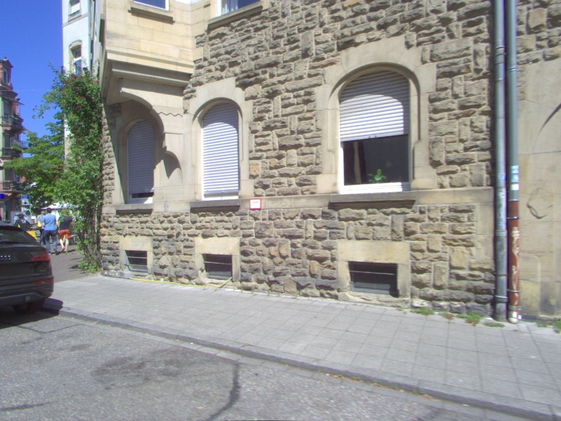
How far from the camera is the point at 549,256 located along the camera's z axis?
4.85m

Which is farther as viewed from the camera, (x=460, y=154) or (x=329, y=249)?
(x=329, y=249)

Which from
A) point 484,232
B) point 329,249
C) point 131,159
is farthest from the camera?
point 131,159

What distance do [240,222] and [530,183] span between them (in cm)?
470

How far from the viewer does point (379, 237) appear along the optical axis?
18.7 feet

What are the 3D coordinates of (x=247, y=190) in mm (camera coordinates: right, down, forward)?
(-686, -382, 6923)

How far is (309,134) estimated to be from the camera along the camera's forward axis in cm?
635

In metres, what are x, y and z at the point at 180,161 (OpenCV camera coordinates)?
(-2.27, -1.05, 7.65)

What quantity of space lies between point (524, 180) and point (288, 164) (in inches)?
141

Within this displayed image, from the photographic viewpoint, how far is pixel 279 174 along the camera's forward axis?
6.58 m

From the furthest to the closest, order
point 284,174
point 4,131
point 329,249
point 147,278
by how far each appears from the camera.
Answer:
point 4,131
point 147,278
point 284,174
point 329,249

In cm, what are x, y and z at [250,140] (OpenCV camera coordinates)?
(-60, -135, 689)

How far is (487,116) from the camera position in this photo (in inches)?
204

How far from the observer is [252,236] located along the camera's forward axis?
6.79m

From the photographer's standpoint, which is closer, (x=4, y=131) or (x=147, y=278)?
(x=147, y=278)

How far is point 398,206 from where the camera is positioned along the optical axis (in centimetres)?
560

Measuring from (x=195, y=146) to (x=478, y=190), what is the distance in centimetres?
545

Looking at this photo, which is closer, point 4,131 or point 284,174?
point 284,174

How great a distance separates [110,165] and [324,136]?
581 cm

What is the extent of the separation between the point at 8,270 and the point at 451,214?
6644mm

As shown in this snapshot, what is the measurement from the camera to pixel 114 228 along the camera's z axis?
338 inches

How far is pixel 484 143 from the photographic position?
514 centimetres

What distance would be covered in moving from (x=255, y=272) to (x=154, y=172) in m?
3.75
